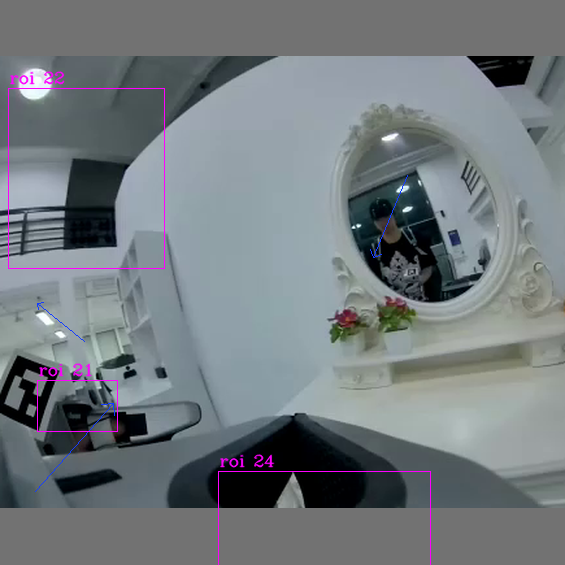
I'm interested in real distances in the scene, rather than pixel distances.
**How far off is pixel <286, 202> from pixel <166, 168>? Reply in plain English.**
The distance is about 143.8 cm.

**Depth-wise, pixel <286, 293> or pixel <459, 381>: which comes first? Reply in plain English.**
Should be pixel <459, 381>.

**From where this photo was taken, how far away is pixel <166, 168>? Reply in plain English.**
Around 152.1 cm.

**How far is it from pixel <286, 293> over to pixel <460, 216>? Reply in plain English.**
It comes to 65.2 cm.

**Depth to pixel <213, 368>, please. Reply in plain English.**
I'd say 118.9 cm.

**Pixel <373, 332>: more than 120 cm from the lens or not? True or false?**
false

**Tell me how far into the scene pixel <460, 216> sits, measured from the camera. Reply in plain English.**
Roughly 42.9 cm.

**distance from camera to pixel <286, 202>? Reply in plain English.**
Its depth is about 78.1 cm.

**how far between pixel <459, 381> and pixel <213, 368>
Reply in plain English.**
It comes to 128.8 cm.

